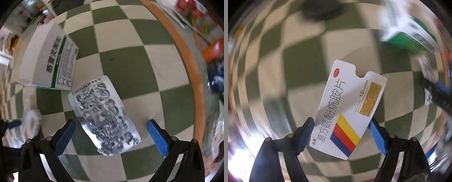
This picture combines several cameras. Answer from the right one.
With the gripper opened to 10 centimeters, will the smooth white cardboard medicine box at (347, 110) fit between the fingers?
Yes.
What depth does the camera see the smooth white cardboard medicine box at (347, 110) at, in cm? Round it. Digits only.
11
